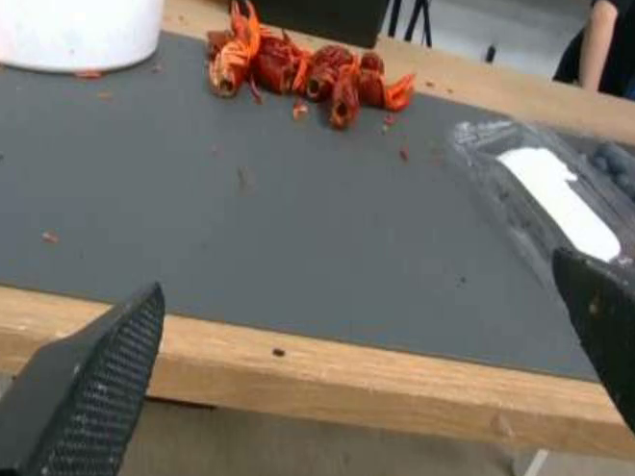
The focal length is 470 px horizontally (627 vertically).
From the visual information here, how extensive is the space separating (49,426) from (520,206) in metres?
0.37

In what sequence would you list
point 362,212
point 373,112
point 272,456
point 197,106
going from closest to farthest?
point 362,212
point 197,106
point 373,112
point 272,456

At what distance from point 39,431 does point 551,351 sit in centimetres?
27.2

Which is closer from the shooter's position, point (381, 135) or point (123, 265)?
point (123, 265)

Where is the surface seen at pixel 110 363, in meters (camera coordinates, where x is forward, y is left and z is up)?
(0.090, 0.040, -0.018)

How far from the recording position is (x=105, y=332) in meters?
0.09

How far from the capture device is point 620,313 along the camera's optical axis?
0.09m

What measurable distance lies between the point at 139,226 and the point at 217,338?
8.5cm

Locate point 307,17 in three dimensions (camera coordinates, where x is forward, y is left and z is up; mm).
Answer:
(689, 14, 242)

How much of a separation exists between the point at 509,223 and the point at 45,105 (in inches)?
14.51

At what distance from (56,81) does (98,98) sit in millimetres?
41

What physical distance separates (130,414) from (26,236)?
0.626 feet

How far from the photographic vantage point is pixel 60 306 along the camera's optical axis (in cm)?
22.0

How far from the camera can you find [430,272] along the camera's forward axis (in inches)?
12.01

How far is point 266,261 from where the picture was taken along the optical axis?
27.8cm

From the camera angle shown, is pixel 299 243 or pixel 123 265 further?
pixel 299 243

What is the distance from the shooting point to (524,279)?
324mm

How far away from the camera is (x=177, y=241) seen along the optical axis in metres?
0.27

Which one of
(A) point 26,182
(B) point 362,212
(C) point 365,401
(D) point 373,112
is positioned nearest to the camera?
(C) point 365,401

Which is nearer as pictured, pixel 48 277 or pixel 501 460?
pixel 48 277

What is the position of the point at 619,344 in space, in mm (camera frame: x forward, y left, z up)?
(93, -60, -16)

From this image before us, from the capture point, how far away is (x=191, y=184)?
32.1cm

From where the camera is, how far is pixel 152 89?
42.1 cm
